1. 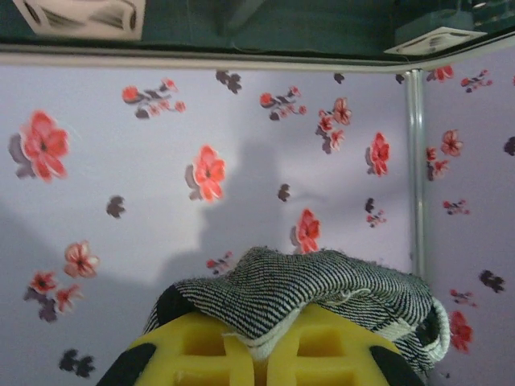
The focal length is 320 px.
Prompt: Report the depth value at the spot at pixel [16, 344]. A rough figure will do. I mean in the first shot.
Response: 54 cm

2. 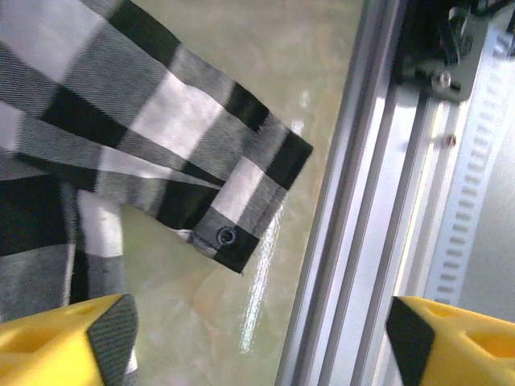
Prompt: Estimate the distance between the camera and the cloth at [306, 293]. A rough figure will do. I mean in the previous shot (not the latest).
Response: 7 cm

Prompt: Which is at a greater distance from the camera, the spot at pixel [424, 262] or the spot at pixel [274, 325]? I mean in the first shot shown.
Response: the spot at pixel [424, 262]

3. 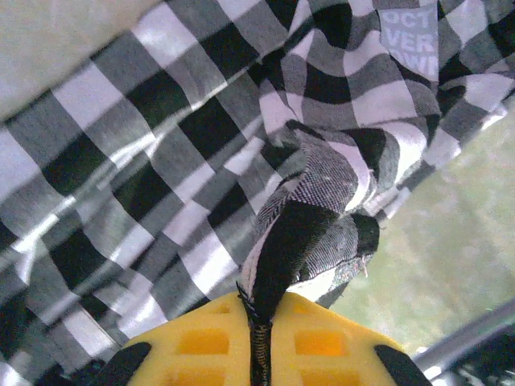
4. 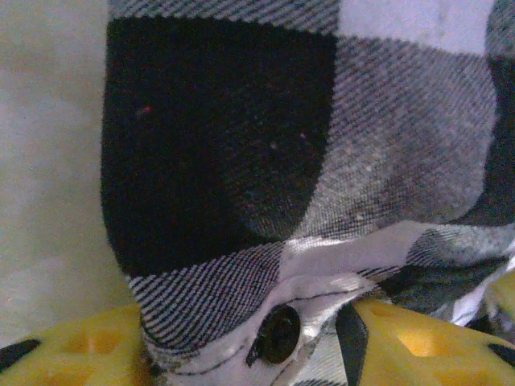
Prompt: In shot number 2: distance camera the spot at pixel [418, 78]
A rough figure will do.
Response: 24 cm

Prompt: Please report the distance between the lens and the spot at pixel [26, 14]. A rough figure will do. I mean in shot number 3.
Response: 24 cm

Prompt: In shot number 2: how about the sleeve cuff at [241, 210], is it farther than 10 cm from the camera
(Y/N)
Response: Y

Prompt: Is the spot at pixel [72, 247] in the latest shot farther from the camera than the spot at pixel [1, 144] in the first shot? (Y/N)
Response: N

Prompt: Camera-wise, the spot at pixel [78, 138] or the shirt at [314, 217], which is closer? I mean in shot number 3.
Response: the shirt at [314, 217]

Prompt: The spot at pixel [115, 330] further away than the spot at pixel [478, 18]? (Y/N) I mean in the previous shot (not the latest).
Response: N

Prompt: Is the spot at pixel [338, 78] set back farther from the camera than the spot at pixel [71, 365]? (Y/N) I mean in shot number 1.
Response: Y

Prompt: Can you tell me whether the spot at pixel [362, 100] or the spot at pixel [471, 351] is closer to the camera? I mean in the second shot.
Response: the spot at pixel [471, 351]

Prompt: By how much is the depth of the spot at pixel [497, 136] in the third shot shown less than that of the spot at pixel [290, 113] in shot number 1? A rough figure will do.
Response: 40 cm

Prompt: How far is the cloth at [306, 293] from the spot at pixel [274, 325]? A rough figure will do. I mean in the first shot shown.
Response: 1 cm

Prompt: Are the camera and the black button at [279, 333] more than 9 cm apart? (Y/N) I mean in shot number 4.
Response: N

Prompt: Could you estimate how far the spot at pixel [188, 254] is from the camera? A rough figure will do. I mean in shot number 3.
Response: 27 cm

